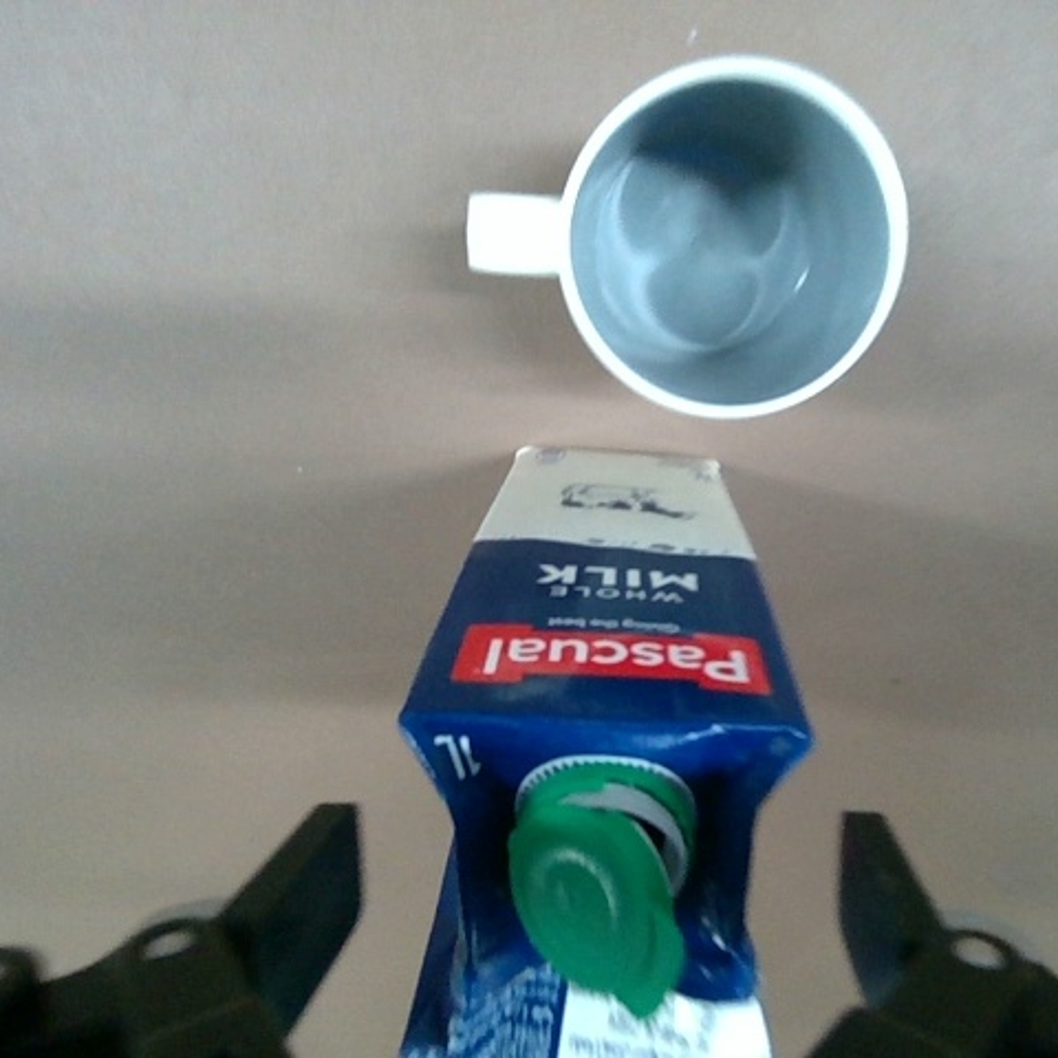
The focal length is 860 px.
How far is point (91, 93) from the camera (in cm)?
27.5
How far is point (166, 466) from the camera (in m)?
0.315
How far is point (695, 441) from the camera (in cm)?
31.8
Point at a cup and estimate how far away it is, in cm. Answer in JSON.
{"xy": [732, 234], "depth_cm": 29.3}
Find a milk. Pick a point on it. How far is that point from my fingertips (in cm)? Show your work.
Where the fingertips would meet: pixel (601, 861), depth ≈ 16.4 cm
Milk: pixel (605, 706), depth ≈ 14.4 cm
Forward = object depth − fingertip depth = 14.4 − 16.4 = -2.0 cm
Right of the fingertips ≈ 0.2 cm
Down from the fingertips ≈ -3.4 cm
Straight-line distance = √(forward² + right² + down²) = √((-2.0)² + 0.2² + (-3.4)²) = 3.9 cm
